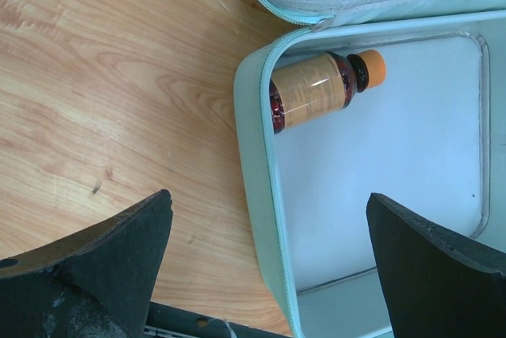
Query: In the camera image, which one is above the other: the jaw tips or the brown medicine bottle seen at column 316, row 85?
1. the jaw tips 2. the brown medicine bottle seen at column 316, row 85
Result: 2
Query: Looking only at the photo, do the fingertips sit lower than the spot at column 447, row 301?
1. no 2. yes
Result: 1
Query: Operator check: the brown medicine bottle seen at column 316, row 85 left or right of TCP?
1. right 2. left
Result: 1
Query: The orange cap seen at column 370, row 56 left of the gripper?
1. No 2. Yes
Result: 1
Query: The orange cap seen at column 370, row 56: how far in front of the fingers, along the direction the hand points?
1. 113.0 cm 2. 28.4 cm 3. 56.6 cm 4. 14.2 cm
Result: 4
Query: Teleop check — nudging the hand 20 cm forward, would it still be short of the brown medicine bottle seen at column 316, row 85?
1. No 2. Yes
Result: 1
